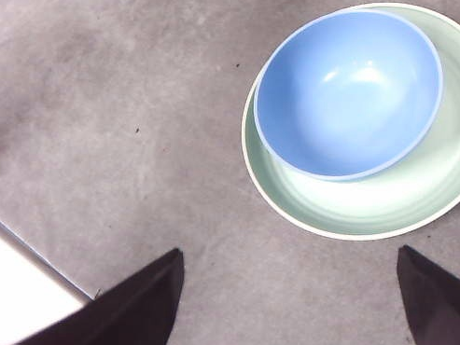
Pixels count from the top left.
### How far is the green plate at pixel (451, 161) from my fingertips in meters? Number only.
0.226

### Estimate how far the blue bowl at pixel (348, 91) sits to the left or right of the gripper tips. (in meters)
right 0.051

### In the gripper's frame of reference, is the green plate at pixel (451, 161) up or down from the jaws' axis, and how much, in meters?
down 0.043

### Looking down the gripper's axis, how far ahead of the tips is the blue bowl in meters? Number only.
0.262

